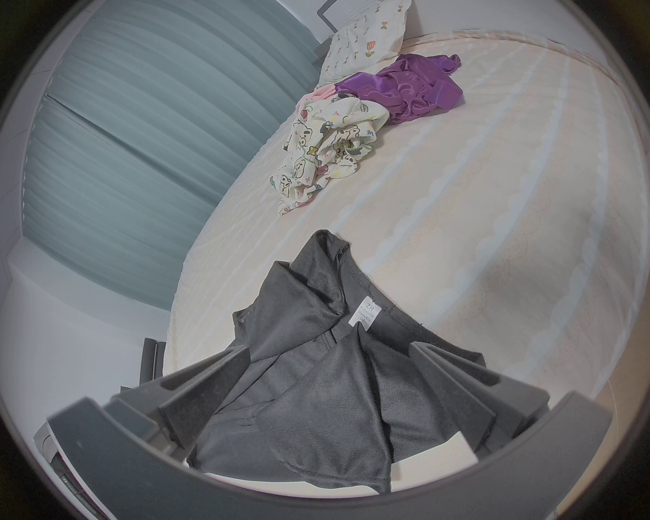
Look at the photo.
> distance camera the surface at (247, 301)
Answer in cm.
Estimated at 29.9 cm.
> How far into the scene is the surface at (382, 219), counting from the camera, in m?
The camera is 0.189 m from the surface at (382, 219).
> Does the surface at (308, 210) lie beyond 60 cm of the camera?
No
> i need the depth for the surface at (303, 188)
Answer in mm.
The surface at (303, 188) sits about 289 mm away.
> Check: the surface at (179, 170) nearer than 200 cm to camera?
Yes
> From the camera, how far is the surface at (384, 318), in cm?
14.6 cm from the camera.
